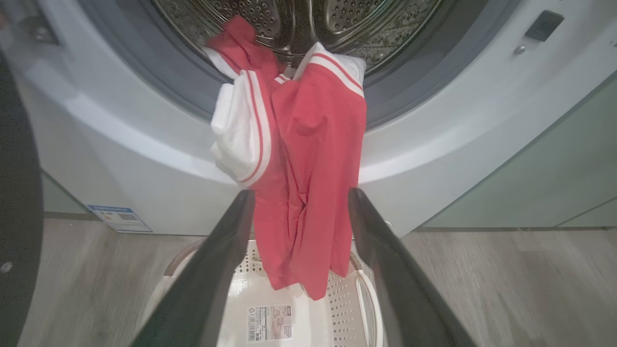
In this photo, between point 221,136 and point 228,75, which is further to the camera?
point 228,75

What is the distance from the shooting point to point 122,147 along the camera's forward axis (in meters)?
0.266

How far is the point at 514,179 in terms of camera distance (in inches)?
15.30

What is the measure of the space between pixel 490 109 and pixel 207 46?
1.104 ft

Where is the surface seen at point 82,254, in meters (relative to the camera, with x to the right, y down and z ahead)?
(-0.480, 0.153, 0.481)

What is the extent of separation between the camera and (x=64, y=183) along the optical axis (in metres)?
0.331

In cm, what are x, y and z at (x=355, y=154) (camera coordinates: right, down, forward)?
(5.2, -3.1, 26.5)

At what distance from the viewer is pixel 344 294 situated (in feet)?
1.404

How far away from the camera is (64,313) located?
41.8 cm

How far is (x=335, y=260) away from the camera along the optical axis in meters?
0.397

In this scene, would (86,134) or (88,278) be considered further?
(88,278)

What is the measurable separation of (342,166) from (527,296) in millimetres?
700

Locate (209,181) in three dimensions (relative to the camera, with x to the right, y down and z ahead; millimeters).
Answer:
(-138, -1, 330)

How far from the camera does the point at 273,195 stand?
31.3 cm

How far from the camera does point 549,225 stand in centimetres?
62.7

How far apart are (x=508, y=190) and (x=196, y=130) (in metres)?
0.519

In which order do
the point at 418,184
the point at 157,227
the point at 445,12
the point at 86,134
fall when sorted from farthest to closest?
the point at 157,227 > the point at 418,184 > the point at 86,134 > the point at 445,12

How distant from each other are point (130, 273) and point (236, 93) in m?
0.469

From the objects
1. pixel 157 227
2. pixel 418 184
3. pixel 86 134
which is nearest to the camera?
pixel 86 134

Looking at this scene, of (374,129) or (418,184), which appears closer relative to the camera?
(374,129)

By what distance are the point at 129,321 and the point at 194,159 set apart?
369 millimetres

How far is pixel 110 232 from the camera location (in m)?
0.515

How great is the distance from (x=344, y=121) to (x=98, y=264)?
1.896 feet
